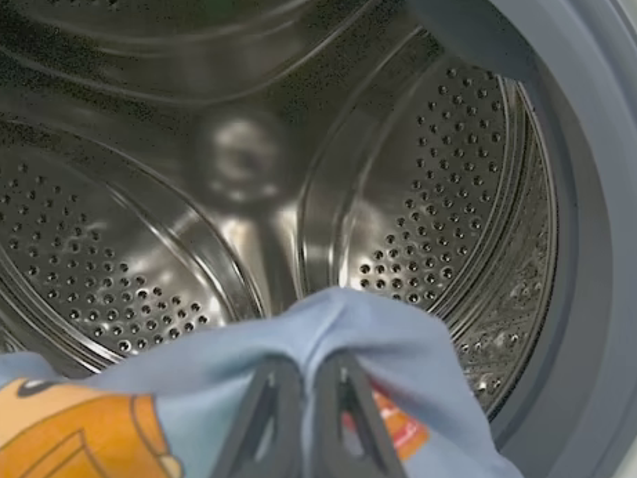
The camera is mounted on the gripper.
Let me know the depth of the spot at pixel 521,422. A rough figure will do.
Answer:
around 11 inches
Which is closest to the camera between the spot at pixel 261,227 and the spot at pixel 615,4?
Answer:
the spot at pixel 615,4
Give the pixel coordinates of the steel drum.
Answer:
191,155
